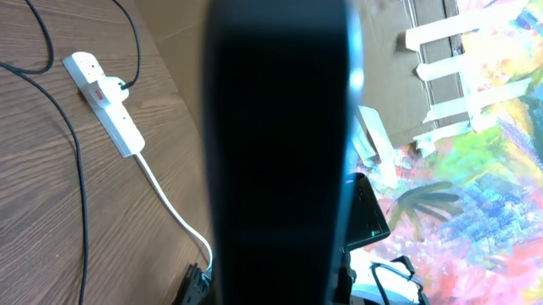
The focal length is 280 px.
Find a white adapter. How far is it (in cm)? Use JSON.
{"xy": [104, 94], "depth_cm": 48.3}
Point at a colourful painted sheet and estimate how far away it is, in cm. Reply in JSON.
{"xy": [462, 207], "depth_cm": 102.8}
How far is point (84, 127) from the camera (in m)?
0.48
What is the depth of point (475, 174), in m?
0.98
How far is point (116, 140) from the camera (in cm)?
53.2
